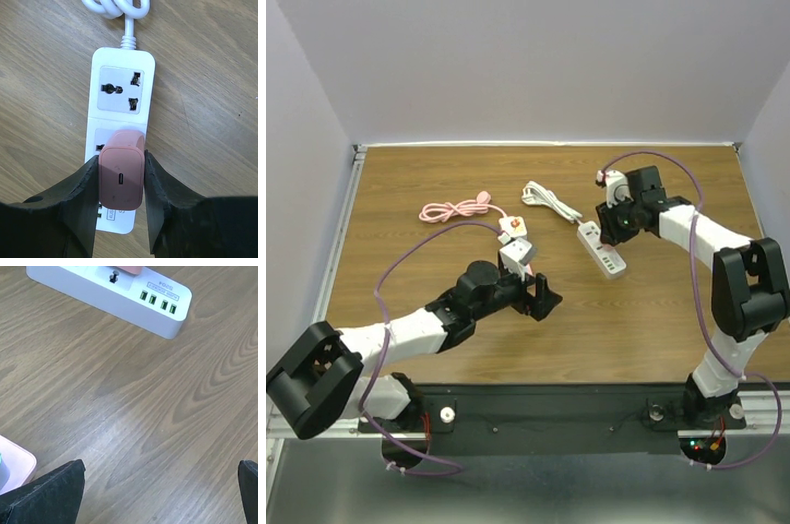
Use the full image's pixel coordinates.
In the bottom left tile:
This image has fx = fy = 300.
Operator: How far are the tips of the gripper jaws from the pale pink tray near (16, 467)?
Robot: 0.113 m from the fingertips.
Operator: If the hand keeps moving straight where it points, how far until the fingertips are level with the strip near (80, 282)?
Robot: Estimated 0.200 m.
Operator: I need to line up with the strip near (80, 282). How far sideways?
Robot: About 0.079 m to the left.
